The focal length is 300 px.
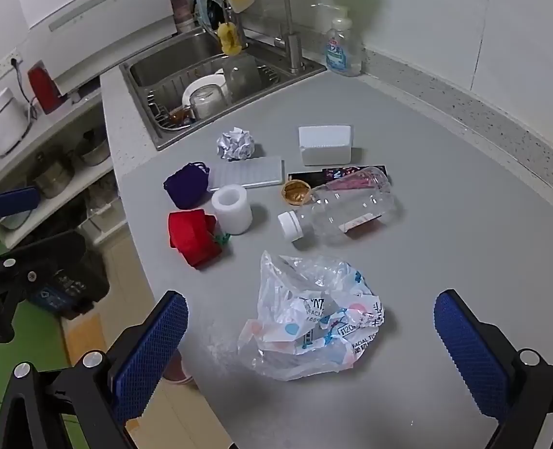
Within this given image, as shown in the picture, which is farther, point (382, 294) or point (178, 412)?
point (178, 412)

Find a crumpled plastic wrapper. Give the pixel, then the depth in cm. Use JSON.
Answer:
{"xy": [309, 319], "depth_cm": 25.1}

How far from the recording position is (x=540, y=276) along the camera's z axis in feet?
0.813

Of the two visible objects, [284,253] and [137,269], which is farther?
[137,269]

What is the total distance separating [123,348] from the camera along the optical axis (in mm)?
77

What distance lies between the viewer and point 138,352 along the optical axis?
77 mm

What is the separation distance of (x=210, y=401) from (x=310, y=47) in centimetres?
75.5

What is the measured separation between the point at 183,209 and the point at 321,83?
0.372 metres

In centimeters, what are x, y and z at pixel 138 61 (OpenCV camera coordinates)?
(-54.5, -60.6, 92.3)

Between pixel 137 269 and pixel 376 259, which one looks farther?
pixel 137 269

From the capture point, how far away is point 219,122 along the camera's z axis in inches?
20.50

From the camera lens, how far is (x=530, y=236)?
27.9 centimetres

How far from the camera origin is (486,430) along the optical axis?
0.178 metres

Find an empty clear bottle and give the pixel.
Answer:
(348,208)

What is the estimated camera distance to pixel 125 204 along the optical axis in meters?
0.438

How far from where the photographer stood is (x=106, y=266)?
1431mm

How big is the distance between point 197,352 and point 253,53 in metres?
0.744

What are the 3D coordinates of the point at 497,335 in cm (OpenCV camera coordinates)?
(6.6, 3.5, 6.8)

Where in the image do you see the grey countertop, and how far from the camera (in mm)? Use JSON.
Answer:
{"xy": [478, 233], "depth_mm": 301}

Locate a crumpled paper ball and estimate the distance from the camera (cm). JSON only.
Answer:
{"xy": [237, 144], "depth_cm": 40.9}

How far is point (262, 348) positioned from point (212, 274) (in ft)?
0.419
